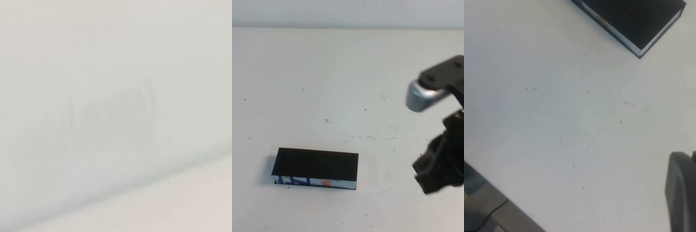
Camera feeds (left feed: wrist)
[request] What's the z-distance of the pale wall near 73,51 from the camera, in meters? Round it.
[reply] ~0.73 meters
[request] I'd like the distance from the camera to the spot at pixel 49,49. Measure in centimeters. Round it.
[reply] ~71 centimeters
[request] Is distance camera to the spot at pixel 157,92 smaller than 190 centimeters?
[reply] yep
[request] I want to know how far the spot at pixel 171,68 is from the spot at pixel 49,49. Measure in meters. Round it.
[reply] ~0.16 meters
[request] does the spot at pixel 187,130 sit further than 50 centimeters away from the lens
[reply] yep
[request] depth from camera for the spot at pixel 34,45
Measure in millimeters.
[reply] ~706 millimeters
